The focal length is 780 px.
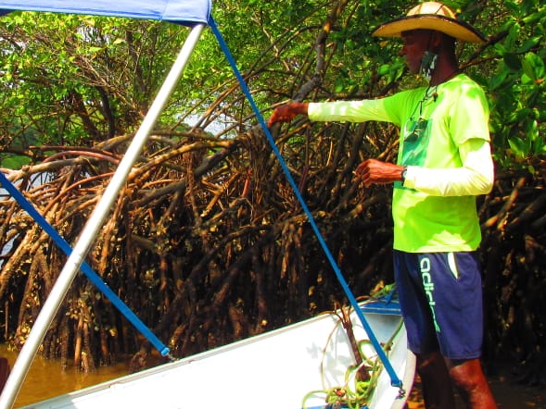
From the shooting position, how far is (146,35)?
7.65 metres

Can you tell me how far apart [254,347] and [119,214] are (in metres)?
2.65

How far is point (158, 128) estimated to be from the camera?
7.30m

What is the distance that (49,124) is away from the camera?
327 inches

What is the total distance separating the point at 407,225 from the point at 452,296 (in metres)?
0.32

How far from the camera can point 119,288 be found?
6.73 meters

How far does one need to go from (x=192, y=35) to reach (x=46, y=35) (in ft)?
16.9

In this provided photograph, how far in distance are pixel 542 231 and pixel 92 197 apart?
3.48 metres

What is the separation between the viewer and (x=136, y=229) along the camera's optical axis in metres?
6.66

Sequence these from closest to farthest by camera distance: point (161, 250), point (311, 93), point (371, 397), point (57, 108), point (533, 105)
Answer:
point (533, 105), point (371, 397), point (311, 93), point (161, 250), point (57, 108)

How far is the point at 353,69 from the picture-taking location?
190 inches

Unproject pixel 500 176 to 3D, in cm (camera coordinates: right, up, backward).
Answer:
(168, 22, -606)

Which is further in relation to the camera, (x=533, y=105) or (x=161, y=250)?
(x=161, y=250)

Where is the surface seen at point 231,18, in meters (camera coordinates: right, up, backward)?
(-0.36, 1.61, -6.65)

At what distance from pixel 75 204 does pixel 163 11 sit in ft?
14.7

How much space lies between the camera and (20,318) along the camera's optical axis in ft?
21.9

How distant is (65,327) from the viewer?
6.57 m

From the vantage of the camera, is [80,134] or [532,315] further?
[80,134]

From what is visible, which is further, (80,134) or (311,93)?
(80,134)

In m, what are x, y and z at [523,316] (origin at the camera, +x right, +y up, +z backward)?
(1.76, -0.79, -5.80)

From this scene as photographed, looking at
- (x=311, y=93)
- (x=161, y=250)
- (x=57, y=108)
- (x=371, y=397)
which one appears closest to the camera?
(x=371, y=397)

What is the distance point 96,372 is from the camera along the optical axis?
643 cm

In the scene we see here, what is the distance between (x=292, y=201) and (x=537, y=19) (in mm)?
3519
